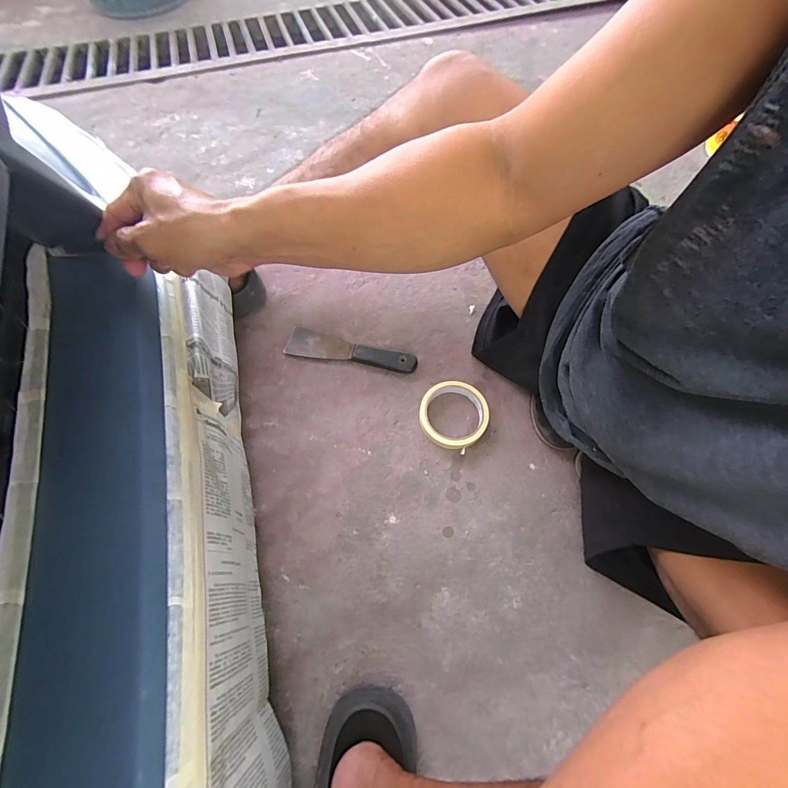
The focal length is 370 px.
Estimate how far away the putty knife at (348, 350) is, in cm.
55.8
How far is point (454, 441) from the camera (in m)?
0.503
